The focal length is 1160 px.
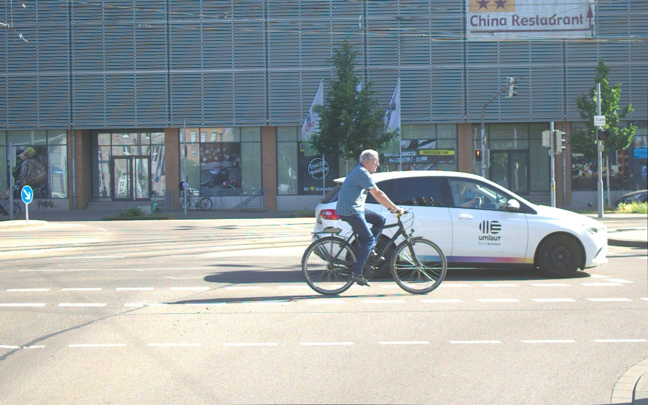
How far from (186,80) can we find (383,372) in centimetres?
5499

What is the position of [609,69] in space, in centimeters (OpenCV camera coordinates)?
(1355, -604, 5452)

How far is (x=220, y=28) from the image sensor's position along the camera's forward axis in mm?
62993

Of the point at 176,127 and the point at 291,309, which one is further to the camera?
the point at 176,127

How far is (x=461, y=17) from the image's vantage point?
205 ft

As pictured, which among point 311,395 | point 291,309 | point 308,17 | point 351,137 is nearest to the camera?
point 311,395

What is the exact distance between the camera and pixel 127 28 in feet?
208

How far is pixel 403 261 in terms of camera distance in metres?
14.4

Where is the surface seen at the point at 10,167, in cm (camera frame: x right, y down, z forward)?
(-1723, -172, 6408)

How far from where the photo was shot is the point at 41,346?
33.9 feet

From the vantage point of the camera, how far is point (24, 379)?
8.65 metres

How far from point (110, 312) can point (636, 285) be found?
24.2 ft

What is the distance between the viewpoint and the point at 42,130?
210 ft

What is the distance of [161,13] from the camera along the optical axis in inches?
2484

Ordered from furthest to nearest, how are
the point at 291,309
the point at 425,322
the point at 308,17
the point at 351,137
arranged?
the point at 308,17 → the point at 351,137 → the point at 291,309 → the point at 425,322

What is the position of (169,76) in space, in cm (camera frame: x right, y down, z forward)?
(-832, -663, 6305)

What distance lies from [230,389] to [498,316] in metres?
4.90

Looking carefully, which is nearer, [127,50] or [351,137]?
[351,137]

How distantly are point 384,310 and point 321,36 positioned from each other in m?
50.8

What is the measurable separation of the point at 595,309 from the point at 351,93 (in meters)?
40.7

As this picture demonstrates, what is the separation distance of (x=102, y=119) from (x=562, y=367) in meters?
55.7

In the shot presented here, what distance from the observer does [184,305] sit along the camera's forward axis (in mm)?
13403

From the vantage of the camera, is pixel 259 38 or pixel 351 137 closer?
pixel 351 137
